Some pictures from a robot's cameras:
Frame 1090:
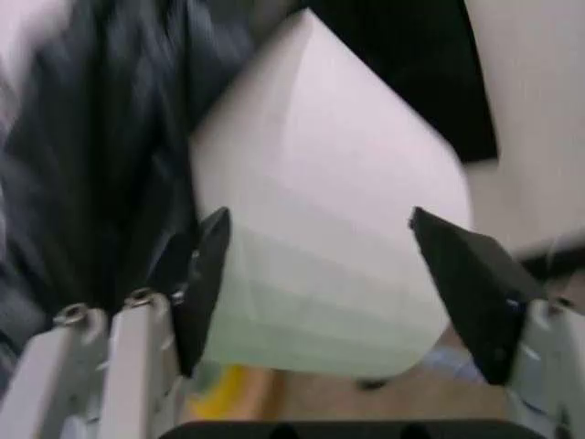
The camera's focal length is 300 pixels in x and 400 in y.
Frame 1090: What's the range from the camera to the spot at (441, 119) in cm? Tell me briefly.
33.7 centimeters from the camera.

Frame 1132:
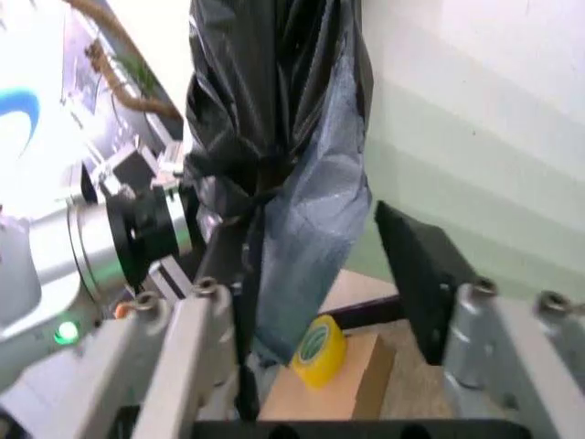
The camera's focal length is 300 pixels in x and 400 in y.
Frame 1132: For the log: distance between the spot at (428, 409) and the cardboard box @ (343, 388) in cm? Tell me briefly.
Straight line: 14.6 centimeters.

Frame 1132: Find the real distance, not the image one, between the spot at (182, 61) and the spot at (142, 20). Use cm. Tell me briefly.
Roughly 12.7 centimeters.

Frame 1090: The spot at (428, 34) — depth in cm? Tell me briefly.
I'd say 30.7 centimeters.

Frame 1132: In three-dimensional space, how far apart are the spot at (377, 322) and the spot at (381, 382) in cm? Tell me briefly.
roughly 16.1 centimeters

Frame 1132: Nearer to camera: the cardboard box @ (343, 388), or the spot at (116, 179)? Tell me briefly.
The cardboard box @ (343, 388) is closer to the camera.

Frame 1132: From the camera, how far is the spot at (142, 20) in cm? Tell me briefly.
The camera is 66.9 centimeters from the spot at (142, 20).

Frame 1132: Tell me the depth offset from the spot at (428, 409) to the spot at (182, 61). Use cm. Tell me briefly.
Roughly 15.2 centimeters farther from the camera.

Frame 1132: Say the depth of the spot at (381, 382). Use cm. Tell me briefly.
That's 57.1 centimeters.

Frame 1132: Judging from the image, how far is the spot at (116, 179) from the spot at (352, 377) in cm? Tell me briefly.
roughly 93.7 centimeters

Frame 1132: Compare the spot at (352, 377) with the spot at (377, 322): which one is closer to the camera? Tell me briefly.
The spot at (352, 377).

